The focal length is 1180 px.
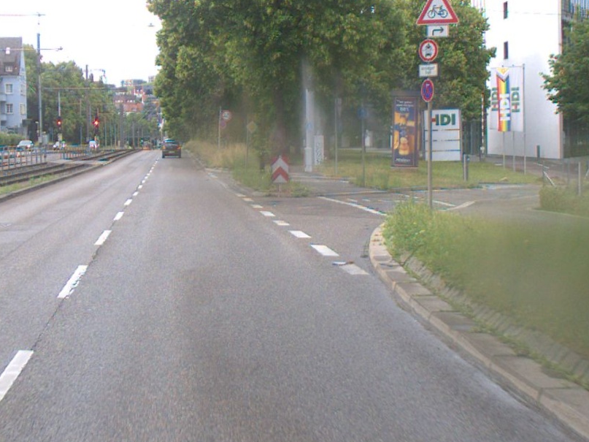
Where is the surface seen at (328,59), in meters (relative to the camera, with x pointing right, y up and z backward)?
(1.07, 4.86, -37.21)

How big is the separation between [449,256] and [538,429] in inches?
248

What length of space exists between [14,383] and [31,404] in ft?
2.19

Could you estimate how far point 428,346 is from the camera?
9.42m

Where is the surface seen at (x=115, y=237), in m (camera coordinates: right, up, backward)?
(-2.87, -0.25, -18.82)

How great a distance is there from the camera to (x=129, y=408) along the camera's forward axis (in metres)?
7.18

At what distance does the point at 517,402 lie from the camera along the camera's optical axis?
296 inches

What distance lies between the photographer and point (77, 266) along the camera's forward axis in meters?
14.6

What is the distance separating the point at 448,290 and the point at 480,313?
1447 mm

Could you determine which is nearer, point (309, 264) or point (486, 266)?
point (486, 266)

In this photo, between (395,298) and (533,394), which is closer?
(533,394)

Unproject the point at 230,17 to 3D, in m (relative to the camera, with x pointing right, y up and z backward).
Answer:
(-2.15, 6.48, -38.98)

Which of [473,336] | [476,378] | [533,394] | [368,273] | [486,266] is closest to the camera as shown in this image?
[533,394]

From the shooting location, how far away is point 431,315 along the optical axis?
10822mm

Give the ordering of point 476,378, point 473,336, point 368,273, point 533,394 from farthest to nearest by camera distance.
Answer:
point 368,273 → point 473,336 → point 476,378 → point 533,394

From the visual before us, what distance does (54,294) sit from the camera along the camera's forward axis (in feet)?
40.0

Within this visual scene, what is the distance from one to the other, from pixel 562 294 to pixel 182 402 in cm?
421

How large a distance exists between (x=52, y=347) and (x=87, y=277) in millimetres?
4359

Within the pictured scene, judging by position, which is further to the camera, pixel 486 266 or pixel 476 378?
pixel 486 266

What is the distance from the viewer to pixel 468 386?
26.1 ft

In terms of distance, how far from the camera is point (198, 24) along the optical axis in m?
38.5

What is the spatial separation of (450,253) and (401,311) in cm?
229

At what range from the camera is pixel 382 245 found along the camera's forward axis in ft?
57.4
